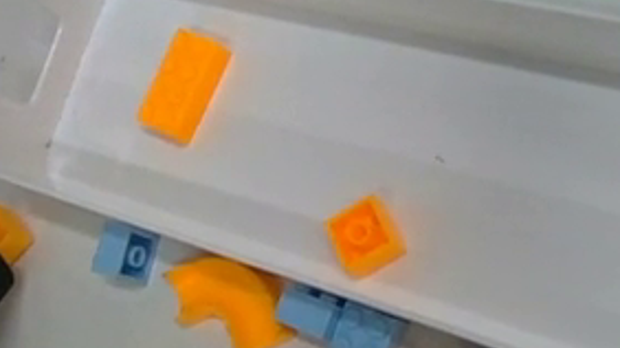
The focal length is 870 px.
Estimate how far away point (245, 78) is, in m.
0.269
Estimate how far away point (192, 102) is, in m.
0.266
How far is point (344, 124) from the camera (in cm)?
25.4
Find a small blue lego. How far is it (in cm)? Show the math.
Position in the image: (124, 256)
Edge pixels: (97, 245), (152, 261)
Apparent span = √((152 − 97)² + (261 − 245)²) = 57 px
Actual span ≈ 1.7 cm
Distance from the camera = focal length × actual span / apparent span = 870 × 1.7 / 57 = 25.9 cm
